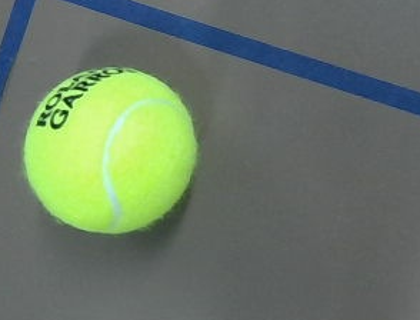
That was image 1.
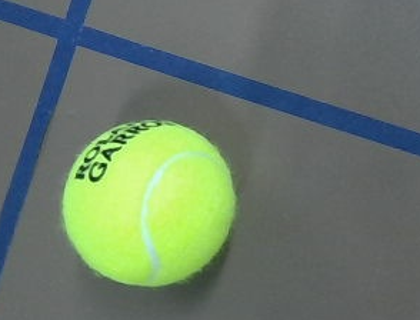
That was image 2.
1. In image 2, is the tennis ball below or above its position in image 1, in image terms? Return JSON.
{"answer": "below"}
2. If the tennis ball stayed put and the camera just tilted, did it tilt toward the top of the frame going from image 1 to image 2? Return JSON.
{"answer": "yes"}
